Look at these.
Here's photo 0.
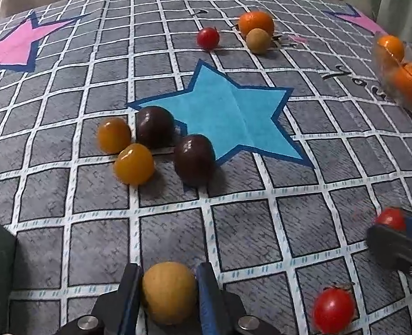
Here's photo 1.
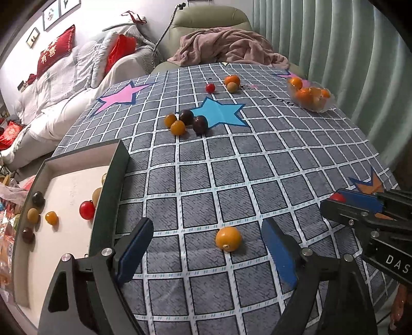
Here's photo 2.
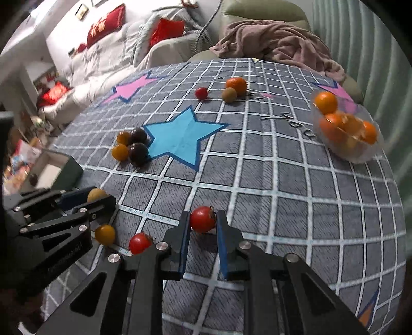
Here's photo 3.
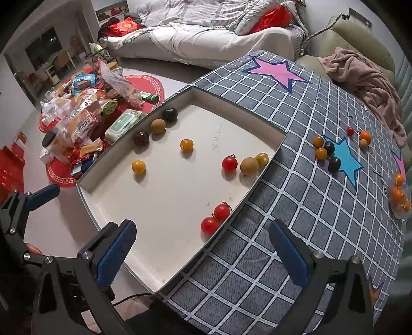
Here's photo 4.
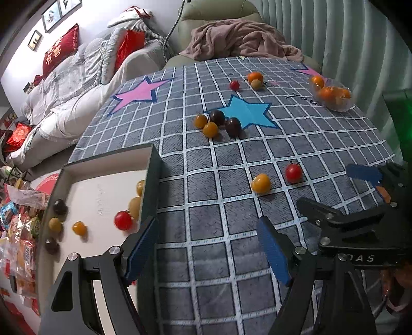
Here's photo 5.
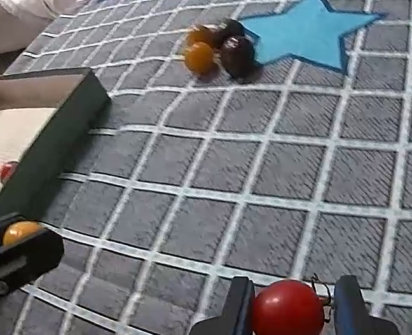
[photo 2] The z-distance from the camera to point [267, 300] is 3.9 cm.
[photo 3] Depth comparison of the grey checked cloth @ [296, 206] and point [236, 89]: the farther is point [236, 89].
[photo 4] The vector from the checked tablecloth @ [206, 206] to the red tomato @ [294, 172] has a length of 10.8 cm.
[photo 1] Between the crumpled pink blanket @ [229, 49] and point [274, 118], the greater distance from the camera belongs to the crumpled pink blanket @ [229, 49].
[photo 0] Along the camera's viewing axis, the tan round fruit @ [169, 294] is 9.3 cm out.
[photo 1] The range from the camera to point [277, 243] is 8.3 cm.
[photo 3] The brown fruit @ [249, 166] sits 21.0 cm from the camera.
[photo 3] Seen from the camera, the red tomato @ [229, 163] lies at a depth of 22.0 cm.
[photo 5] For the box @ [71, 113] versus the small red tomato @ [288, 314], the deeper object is the box.
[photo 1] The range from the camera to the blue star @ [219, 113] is 27.1 cm.
